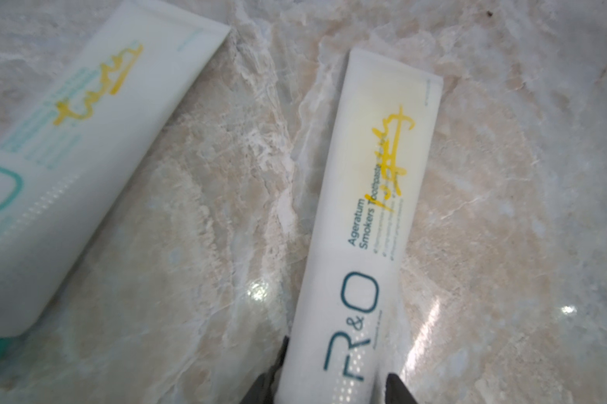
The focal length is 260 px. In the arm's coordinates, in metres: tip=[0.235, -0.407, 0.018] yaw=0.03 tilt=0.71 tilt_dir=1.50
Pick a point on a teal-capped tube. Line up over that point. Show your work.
Teal-capped tube: pixel (63, 160)
Where the gripper would land: (331, 380)
Error right in the image ~ -0.088 m
Error up in the image ~ 0.068 m
Image right, in the arm's axes = (cos(yaw), sin(yaw)) = (cos(0.03), sin(0.03)) = (1.000, 0.030)
Image up, in the arm's axes = (-sin(yaw), cos(yaw)) = (-0.030, 1.000)
Move = error right * image right + error up * image up = -0.088 * (1.000, 0.030) + 0.068 * (-0.030, 1.000) = (-0.090, 0.065) m
Target = tip + move = (0.235, -0.407) + (-0.090, 0.065) = (0.145, -0.342) m
Length of the move = sqrt((-0.090)**2 + 0.065**2) = 0.111 m
Lined up before moving (within 0.02 m)? 0.111 >= 0.02, so no
